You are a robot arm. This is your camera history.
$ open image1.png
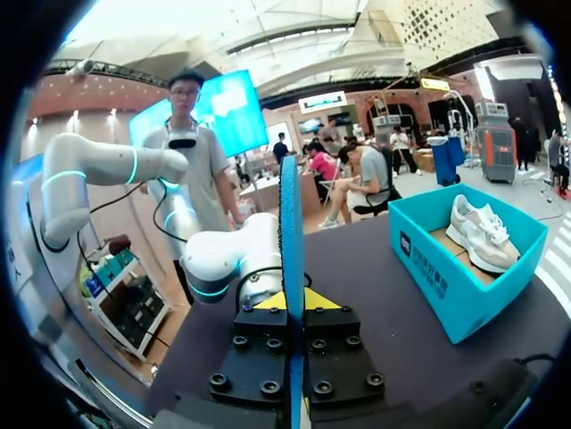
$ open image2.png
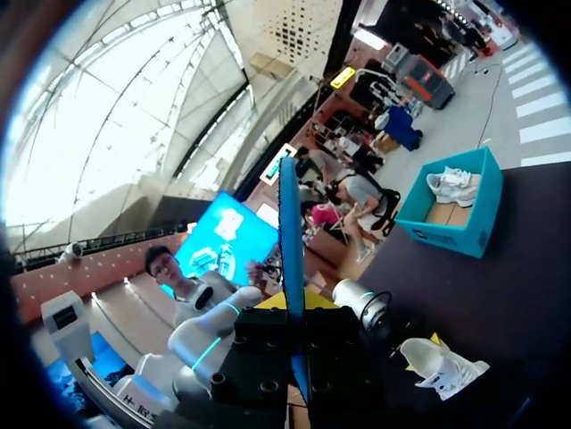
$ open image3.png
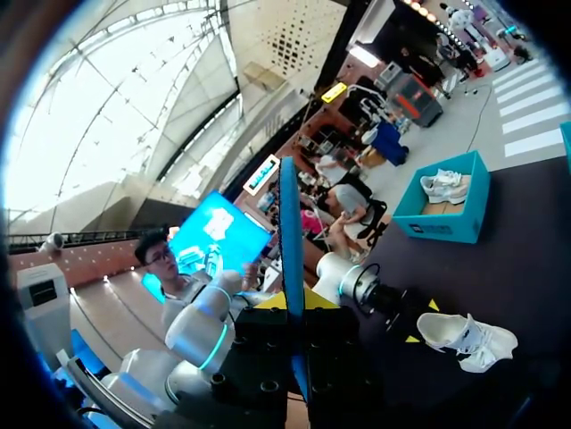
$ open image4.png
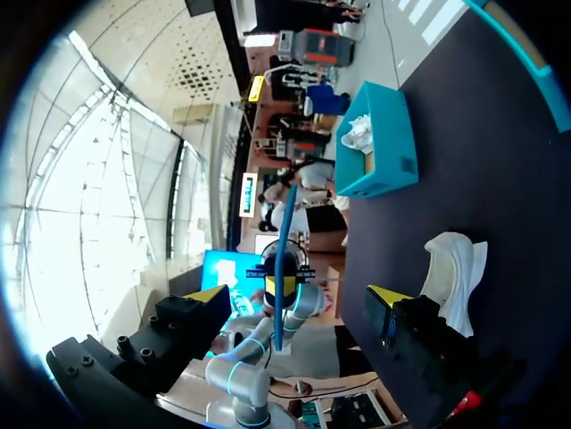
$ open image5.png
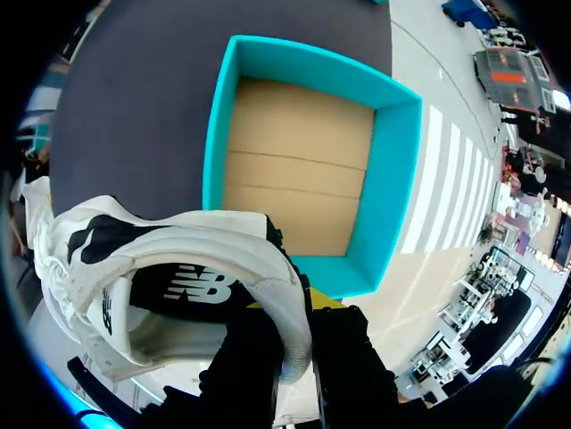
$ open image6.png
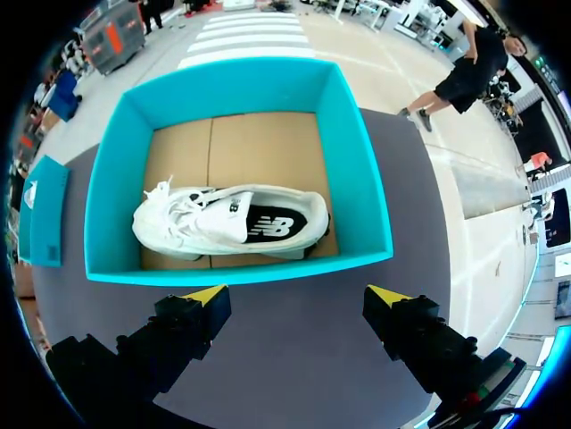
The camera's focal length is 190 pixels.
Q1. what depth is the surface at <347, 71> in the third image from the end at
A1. 3.008 m

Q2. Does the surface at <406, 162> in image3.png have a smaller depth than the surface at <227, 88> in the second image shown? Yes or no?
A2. yes

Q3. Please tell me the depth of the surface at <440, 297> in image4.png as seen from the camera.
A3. 0.259 m

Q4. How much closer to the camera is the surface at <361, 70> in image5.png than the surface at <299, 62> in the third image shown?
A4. 4.081 m

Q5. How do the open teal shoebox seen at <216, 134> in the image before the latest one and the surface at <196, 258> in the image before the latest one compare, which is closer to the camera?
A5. the surface at <196, 258> in the image before the latest one

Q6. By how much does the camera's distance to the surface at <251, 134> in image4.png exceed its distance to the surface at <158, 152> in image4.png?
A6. 2.584 m

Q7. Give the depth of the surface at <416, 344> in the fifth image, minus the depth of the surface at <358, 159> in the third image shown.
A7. -1.923 m

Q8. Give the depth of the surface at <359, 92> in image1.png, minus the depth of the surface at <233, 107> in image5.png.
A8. 5.114 m

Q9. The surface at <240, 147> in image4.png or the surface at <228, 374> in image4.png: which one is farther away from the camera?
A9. the surface at <240, 147> in image4.png

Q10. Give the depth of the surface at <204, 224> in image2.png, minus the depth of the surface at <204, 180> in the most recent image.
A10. 1.127 m

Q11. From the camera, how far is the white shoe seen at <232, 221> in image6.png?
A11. 0.184 m

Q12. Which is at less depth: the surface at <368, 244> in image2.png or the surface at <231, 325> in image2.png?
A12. the surface at <231, 325> in image2.png

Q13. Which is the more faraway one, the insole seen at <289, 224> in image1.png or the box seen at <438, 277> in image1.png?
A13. the box

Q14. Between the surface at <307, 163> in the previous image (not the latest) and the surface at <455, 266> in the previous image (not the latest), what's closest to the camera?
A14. the surface at <307, 163> in the previous image (not the latest)

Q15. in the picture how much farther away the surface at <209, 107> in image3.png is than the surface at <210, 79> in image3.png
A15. 0.774 m

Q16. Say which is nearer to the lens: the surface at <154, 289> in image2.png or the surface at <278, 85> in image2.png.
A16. the surface at <154, 289> in image2.png

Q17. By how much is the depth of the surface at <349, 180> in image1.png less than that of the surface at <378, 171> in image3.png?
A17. 2.323 m

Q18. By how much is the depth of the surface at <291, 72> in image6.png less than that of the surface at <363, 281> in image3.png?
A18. 0.235 m

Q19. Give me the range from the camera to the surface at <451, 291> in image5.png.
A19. 2.603 m

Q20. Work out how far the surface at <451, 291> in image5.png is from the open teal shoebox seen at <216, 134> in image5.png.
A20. 4.235 m

